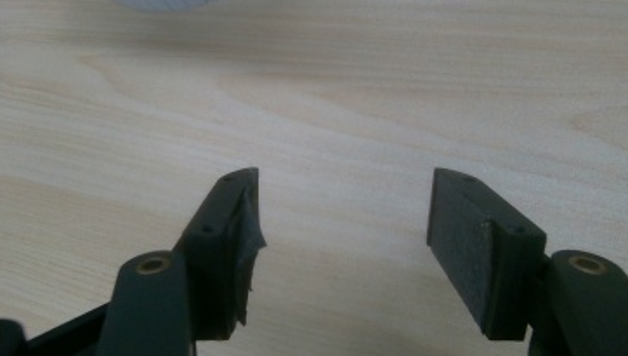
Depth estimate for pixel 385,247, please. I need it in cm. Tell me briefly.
14.4 centimetres from the camera.
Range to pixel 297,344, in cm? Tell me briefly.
14.1 centimetres from the camera.
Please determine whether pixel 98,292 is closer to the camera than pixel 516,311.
No
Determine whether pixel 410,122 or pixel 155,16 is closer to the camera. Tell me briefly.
Pixel 410,122 is nearer.
